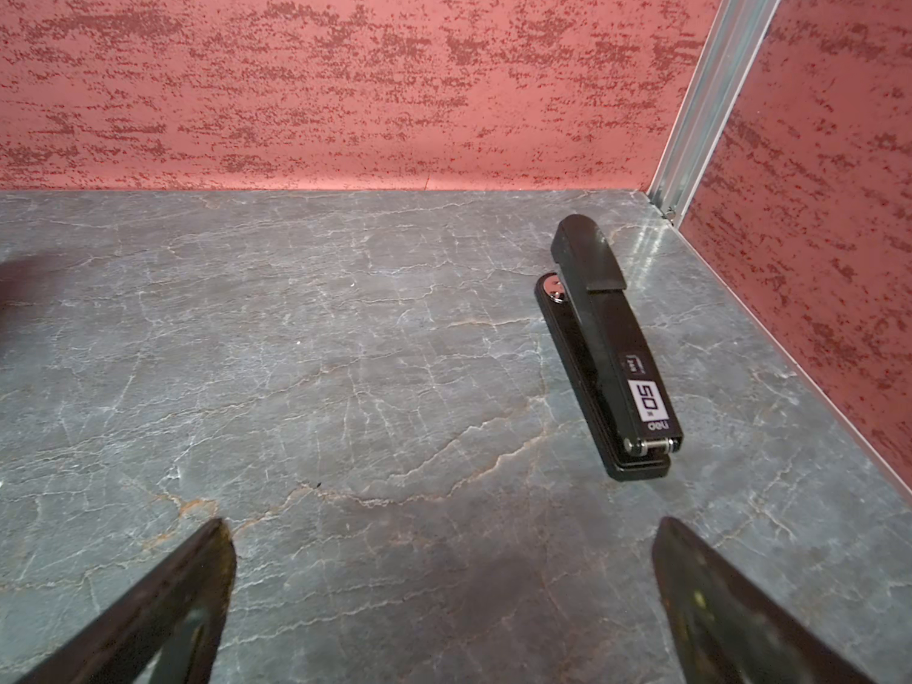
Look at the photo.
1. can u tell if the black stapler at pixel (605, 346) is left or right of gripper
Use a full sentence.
Relative to the end effector, the black stapler at pixel (605, 346) falls on the right.
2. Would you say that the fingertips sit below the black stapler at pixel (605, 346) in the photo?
Yes.
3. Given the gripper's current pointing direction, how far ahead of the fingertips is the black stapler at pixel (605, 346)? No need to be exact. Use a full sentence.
In the pointing direction, the distance still to close between the jaws and the black stapler at pixel (605, 346) is 12cm.
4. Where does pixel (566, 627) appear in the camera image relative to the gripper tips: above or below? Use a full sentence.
In the camera image, pixel (566, 627) is below the gripper tips.
